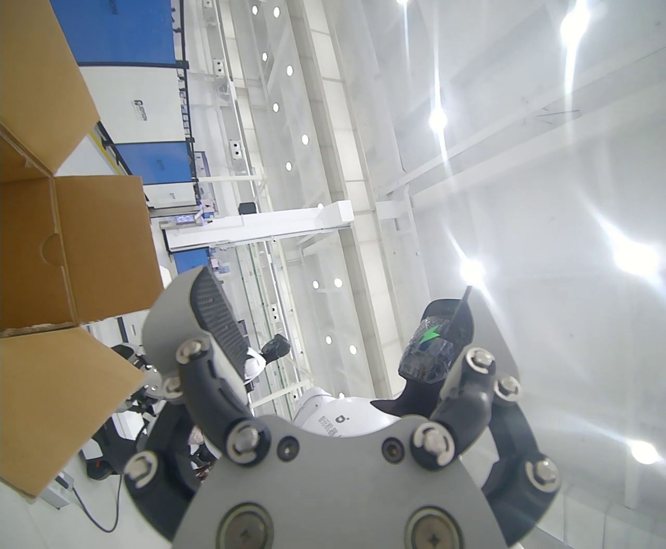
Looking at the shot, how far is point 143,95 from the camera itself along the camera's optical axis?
246.7 centimetres

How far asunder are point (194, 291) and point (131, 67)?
340.8 centimetres

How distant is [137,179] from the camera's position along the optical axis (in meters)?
0.404

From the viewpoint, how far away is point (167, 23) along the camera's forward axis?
72.53 inches

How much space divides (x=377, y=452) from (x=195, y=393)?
0.054 meters

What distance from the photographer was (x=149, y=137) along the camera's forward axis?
122.70 inches

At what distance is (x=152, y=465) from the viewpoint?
0.065 metres

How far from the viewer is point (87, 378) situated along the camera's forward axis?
0.256 meters

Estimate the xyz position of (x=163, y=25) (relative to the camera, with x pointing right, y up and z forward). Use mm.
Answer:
(-1471, 2059, 1849)

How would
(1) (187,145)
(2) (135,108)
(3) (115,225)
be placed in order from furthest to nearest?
(1) (187,145) → (2) (135,108) → (3) (115,225)

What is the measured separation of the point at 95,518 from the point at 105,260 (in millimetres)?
2053

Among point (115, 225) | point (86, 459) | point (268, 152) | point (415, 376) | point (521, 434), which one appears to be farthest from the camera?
point (268, 152)

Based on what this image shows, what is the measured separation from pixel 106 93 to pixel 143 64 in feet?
1.940

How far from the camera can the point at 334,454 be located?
0.059m

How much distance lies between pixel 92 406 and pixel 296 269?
8.148m

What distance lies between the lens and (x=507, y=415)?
0.074 m

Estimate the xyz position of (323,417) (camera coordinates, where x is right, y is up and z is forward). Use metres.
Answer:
(-0.031, -0.266, 0.456)

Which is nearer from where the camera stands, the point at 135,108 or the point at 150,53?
the point at 150,53

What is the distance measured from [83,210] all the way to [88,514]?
200.4cm

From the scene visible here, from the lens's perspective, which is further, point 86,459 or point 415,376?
point 86,459

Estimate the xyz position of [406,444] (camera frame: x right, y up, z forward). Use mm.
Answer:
(16, -42, 60)

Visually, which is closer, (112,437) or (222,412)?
(222,412)

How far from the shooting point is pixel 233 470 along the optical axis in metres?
0.058
